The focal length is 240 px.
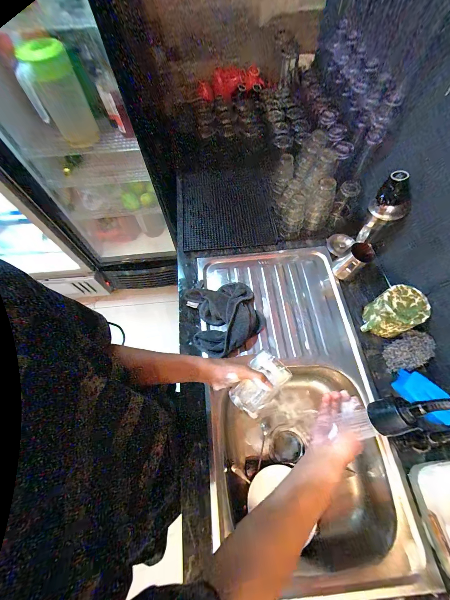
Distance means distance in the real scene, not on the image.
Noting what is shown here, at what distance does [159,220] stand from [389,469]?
127.5 cm

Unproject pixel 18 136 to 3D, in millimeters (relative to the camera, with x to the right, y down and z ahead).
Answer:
(-678, -538, 789)

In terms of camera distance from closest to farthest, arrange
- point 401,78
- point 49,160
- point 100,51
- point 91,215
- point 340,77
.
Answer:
point 401,78, point 100,51, point 340,77, point 49,160, point 91,215

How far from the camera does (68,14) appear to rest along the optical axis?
0.595 metres

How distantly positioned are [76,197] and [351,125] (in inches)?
41.91

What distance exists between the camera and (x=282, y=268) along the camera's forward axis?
2.376 feet

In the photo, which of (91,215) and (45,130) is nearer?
(45,130)

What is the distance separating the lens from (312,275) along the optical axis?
75.4 centimetres

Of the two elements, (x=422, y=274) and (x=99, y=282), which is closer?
(x=422, y=274)

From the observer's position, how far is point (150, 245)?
1383 mm

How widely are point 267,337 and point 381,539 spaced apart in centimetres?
43.7

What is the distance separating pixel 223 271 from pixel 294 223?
0.250 metres

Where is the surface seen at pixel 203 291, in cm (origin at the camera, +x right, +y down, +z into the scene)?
(-5.8, -2.2, 64.7)

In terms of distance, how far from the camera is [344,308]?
0.684 m

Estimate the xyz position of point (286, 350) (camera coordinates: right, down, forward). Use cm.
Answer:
(15.8, 12.9, 61.8)

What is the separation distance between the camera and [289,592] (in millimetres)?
428

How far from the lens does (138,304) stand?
1.644m

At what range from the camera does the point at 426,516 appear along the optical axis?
447 millimetres

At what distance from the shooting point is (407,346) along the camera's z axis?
1.882 feet

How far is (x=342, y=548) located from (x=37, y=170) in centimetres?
141.3

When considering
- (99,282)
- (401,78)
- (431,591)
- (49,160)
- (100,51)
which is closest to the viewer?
(431,591)

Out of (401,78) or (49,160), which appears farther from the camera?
(49,160)

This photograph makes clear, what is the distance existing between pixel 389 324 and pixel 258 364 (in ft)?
1.124
